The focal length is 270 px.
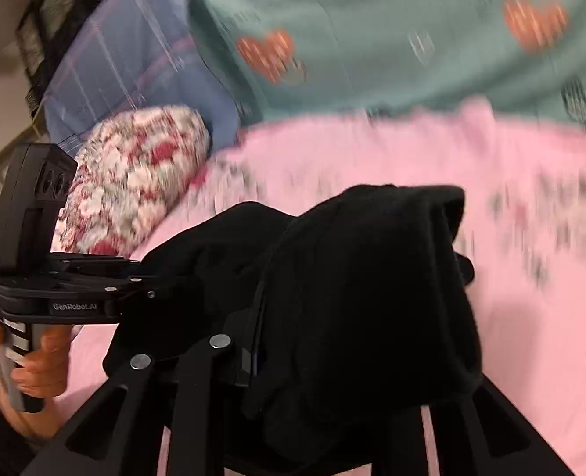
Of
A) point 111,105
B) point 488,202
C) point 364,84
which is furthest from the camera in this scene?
point 111,105

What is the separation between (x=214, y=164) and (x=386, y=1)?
1.742 ft

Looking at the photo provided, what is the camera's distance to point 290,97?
23.73 inches

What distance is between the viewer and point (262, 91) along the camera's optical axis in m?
0.623

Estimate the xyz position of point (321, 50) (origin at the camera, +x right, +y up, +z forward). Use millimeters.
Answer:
(58, 392, 465)

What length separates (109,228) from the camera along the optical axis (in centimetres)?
46.1

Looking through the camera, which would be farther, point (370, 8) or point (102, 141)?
point (102, 141)

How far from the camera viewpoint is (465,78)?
371 mm

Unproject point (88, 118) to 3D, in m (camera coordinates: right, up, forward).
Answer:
(-0.936, 0.523, 0.874)

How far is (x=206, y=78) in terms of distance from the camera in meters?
0.558

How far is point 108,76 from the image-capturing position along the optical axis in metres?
0.674

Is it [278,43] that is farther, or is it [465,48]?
[278,43]

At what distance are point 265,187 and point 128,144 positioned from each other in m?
0.396

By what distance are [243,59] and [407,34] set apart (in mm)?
390

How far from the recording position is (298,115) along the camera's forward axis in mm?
619

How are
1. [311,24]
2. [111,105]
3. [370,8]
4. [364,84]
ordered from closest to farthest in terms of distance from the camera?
[370,8]
[311,24]
[364,84]
[111,105]

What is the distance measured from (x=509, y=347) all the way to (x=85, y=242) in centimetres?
68.5

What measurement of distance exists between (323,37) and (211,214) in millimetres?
432

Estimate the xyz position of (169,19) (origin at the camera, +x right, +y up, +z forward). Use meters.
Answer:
(-0.321, 0.544, 0.460)

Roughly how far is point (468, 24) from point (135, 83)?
3.065ft

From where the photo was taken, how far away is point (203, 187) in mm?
581

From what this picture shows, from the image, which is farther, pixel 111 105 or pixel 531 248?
pixel 111 105

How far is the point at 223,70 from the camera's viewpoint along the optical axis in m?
0.586
